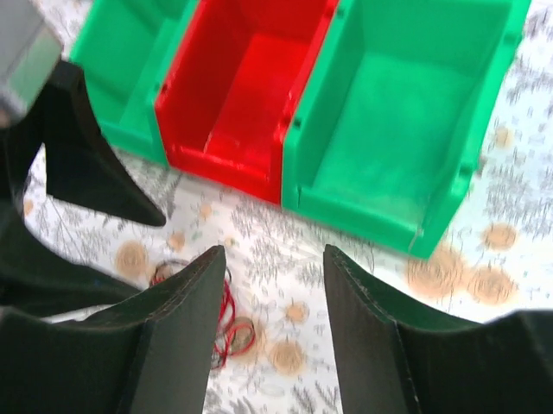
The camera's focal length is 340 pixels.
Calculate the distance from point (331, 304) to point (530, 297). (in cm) Roughly 20.8 cm in a straight line.
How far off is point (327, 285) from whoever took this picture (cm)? About 13.6 cm from the camera.
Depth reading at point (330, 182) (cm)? The depth is 30.4 cm.
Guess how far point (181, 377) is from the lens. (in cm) Close to 8.1 cm.
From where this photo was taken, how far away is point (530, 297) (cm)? Around 24.7 cm.
